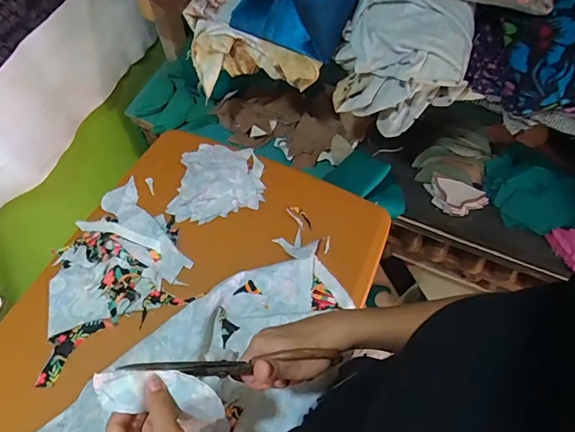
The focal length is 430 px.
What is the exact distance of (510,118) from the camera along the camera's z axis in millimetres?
639

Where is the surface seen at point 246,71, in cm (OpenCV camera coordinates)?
(-7.4, -25.8, 76.4)

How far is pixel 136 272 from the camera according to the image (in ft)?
2.18

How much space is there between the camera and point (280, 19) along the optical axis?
0.70 meters

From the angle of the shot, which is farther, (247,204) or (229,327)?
(247,204)

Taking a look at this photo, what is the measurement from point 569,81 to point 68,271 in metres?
0.77

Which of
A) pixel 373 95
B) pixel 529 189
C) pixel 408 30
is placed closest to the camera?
pixel 408 30

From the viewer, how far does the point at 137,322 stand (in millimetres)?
638

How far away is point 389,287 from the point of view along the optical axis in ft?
4.70

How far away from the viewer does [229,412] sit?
554 millimetres

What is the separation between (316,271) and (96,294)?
347 mm

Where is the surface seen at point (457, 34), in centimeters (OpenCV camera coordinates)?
(23.7, -25.5, 61.2)

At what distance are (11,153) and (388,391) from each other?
2.582 feet

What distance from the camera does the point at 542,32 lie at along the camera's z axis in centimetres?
60.6

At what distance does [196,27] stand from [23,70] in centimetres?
34.4

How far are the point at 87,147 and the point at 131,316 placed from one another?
2.151 feet

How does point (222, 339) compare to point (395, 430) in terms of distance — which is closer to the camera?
point (395, 430)

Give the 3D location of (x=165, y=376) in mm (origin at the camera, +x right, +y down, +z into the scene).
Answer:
(-107, 141, 371)

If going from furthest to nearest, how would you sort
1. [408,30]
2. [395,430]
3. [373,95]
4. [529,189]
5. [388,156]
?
[388,156]
[529,189]
[373,95]
[408,30]
[395,430]

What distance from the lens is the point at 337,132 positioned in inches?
36.60

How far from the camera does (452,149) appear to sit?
2.785 ft

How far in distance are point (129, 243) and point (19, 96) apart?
1.233 ft
